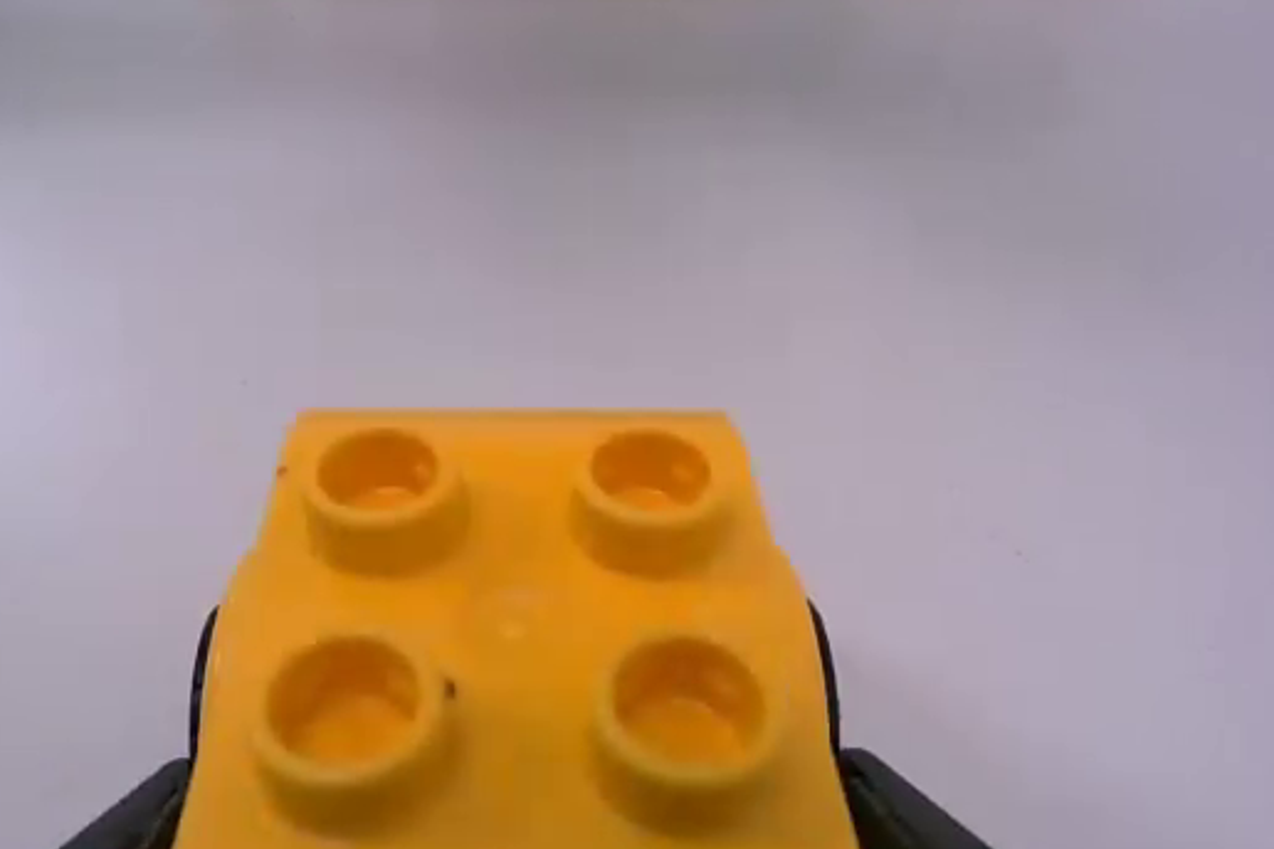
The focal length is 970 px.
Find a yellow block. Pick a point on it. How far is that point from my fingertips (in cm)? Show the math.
Where the fingertips would meet: pixel (523, 813), depth ≈ 9.5 cm
Yellow block: pixel (517, 793), depth ≈ 7.1 cm
Ahead = object depth - fingertip depth = 7.1 - 9.5 = -2.4 cm
Right of the fingertips ≈ -0.1 cm
Down from the fingertips ≈ -1.0 cm
Distance = √(ahead² + right² + down²) = √((-2.4)² + (-0.1)² + (-1.0)²) = 2.6 cm
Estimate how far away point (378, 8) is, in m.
0.308
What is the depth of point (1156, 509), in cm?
14.0
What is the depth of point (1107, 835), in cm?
10.5
